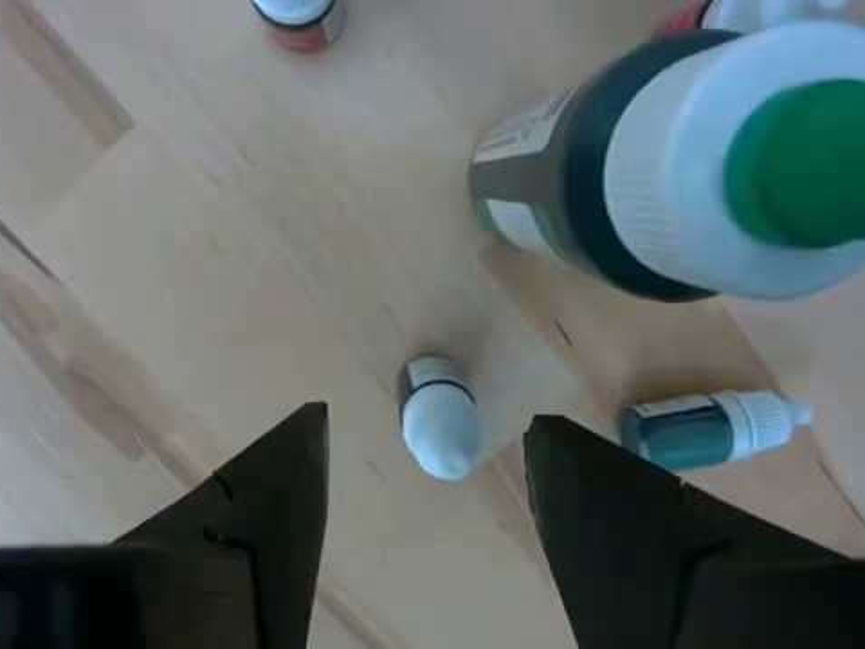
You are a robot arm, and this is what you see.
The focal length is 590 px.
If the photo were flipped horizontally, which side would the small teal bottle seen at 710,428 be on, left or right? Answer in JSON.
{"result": "left"}
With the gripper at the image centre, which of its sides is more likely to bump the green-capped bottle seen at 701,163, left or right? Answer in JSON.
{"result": "right"}
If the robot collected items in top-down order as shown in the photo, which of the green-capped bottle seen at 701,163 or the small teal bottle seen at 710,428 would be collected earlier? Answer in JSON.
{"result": "the green-capped bottle"}
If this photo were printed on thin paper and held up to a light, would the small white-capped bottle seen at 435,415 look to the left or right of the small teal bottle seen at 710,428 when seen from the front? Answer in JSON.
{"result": "left"}
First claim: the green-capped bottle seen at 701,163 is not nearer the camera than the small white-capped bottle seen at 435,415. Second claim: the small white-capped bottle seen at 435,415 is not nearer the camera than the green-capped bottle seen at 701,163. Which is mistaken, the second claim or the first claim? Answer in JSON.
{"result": "the first claim"}
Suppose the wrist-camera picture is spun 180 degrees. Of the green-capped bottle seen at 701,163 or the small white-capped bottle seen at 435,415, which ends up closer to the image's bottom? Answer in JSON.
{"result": "the green-capped bottle"}
